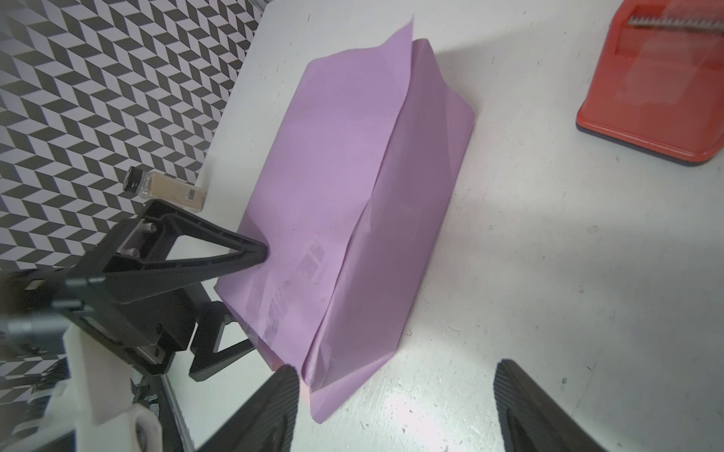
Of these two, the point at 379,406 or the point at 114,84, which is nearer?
the point at 379,406

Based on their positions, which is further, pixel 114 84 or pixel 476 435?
pixel 114 84

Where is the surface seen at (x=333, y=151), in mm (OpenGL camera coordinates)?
(-33, 50, -160)

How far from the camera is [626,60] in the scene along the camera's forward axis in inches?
4.17

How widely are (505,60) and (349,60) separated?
0.12 metres

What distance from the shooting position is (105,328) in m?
0.14

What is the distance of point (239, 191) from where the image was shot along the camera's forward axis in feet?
1.39

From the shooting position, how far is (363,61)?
0.547 ft

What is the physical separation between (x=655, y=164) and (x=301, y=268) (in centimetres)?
19.8

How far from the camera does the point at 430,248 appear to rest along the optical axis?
0.19 metres

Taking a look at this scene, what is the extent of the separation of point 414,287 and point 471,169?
0.09m

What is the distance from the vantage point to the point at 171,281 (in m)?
0.15

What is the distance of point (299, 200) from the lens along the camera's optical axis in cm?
16.7

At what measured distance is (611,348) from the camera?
4.86 inches

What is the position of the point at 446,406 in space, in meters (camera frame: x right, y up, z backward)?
(0.038, -0.101, -0.159)

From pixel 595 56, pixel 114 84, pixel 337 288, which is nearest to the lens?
pixel 337 288

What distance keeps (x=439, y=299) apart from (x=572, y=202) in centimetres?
9.9

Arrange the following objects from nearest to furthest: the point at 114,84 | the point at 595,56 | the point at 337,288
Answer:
the point at 337,288 < the point at 595,56 < the point at 114,84

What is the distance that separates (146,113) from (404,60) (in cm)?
64.5

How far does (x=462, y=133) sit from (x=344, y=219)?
11.6 cm

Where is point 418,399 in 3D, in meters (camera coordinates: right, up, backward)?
(0.022, -0.103, -0.170)

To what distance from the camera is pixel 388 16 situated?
0.31 metres
